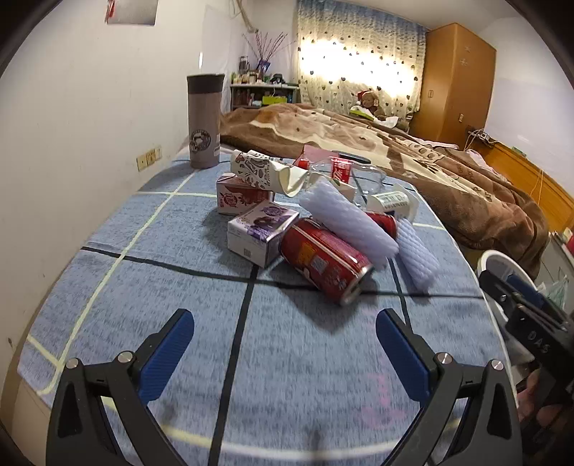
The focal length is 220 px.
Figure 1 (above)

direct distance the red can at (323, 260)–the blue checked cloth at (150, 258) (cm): 18.6
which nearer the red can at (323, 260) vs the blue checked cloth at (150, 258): red can
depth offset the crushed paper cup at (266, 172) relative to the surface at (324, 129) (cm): -71.3
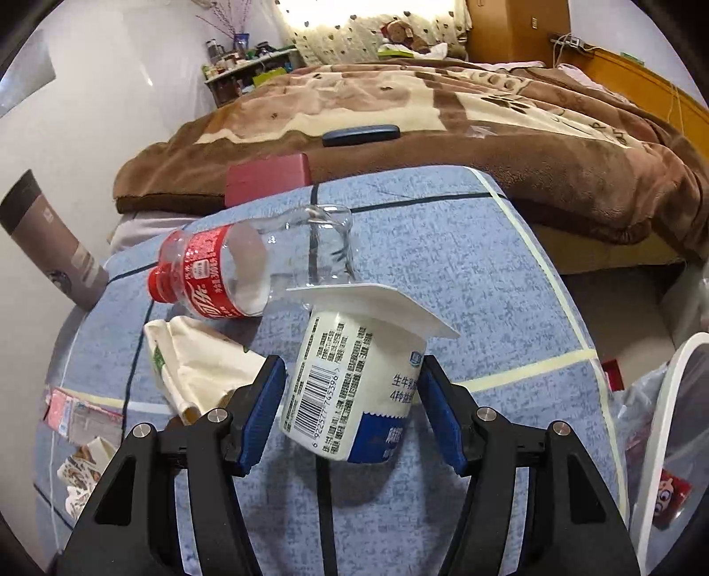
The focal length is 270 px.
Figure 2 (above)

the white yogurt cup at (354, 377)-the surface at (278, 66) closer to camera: white yogurt cup at (354, 377)
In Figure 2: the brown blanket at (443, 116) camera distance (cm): 47.0
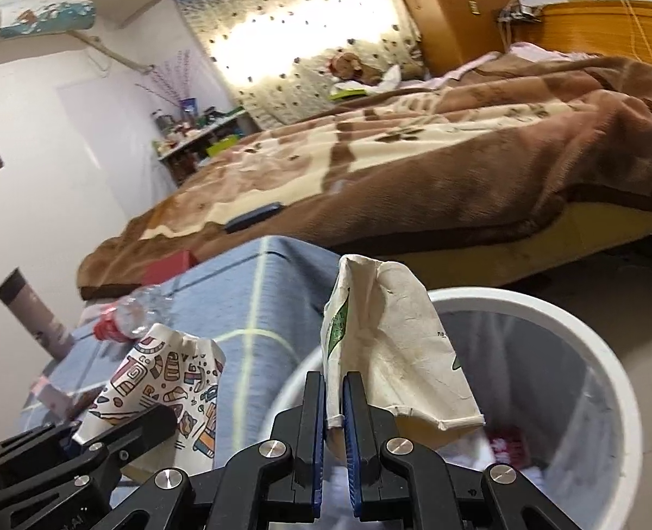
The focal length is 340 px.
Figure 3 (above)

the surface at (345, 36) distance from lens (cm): 210.5
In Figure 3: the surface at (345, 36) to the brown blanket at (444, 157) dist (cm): 217.5
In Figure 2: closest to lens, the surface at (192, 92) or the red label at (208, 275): red label at (208, 275)
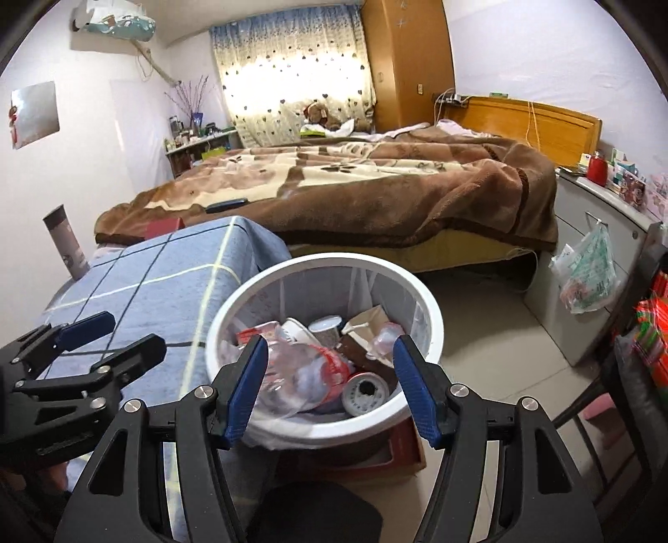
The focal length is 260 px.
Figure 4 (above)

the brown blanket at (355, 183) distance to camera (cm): 67.8
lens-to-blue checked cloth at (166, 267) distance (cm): 38.6
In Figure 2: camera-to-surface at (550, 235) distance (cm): 36.4
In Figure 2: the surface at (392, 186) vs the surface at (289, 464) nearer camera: surface at (289, 464)
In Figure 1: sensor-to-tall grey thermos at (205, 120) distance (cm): 34.5
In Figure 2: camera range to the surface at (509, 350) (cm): 12.6
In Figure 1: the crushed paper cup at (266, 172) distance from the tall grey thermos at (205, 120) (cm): 24.1
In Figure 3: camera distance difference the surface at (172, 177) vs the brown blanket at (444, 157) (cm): 176.9
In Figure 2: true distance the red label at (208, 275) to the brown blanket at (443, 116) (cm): 57.5
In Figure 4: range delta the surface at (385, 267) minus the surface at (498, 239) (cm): -36.5
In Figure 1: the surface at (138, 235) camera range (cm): 24.2
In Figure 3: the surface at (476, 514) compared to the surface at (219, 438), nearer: surface at (476, 514)
